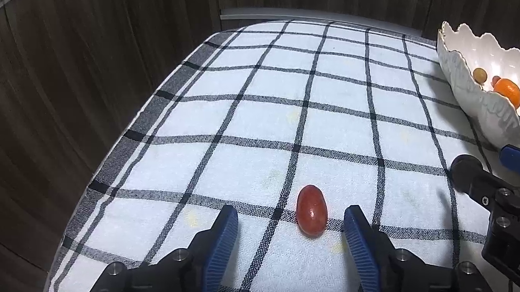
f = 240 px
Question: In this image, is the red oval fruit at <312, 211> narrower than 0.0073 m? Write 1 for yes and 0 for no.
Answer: 0

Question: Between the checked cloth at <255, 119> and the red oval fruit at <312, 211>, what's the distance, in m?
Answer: It comes to 0.097 m.

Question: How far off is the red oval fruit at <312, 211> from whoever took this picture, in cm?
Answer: Maybe 12.7 cm.

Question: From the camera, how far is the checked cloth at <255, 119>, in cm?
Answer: 19.1 cm, roughly.

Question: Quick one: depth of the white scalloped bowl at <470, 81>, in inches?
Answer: 6.1 in.

